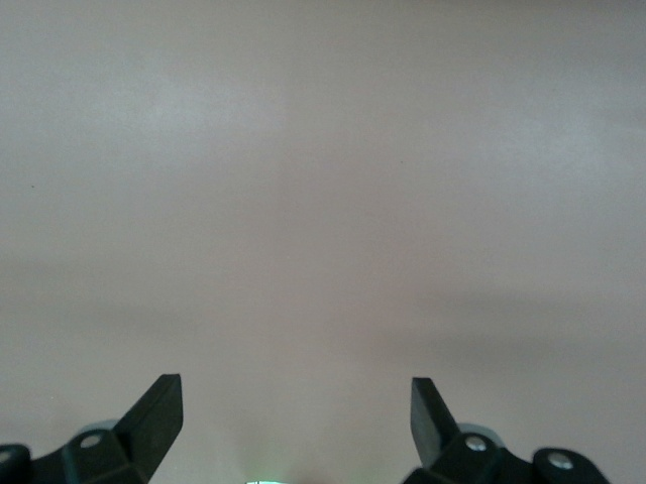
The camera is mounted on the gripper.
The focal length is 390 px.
point <92, 77> depth from viewpoint (inches)	22.2
point <156, 356> depth from viewpoint (inches)	24.8
point <44, 228> depth from viewpoint (inches)	23.7
